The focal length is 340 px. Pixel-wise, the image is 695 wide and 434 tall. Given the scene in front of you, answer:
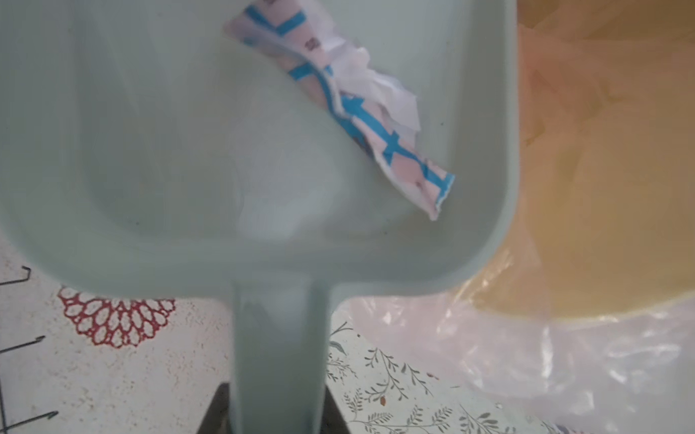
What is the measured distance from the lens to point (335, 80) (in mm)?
101

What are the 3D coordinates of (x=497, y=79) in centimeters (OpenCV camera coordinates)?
(3.8, -3.4, 10.0)

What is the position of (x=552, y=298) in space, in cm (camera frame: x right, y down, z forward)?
(5.1, 2.0, 10.4)

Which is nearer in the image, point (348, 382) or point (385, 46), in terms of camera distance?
point (385, 46)

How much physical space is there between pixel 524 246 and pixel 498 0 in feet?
0.216

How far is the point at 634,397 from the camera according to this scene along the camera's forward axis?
0.097 metres

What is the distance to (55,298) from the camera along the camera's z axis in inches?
14.71

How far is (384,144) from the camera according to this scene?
0.106 meters

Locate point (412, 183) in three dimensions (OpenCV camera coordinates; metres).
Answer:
(0.018, -0.010, 0.108)

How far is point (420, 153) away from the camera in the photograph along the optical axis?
4.35 inches

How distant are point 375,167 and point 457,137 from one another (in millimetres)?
24

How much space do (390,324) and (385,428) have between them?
37.9 cm

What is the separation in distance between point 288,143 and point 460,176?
0.050m

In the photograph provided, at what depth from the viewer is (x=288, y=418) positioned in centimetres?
7.3

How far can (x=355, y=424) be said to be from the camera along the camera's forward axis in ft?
1.513

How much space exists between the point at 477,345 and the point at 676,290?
42mm

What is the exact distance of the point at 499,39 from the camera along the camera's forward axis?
101 mm

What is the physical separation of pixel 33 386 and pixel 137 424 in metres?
0.132

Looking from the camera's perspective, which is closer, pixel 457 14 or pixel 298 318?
pixel 298 318

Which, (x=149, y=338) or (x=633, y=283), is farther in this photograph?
(x=149, y=338)

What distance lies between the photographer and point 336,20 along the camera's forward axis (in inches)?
4.03

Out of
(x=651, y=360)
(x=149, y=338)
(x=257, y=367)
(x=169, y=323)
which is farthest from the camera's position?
(x=169, y=323)

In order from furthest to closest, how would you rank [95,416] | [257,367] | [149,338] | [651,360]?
[149,338], [95,416], [651,360], [257,367]
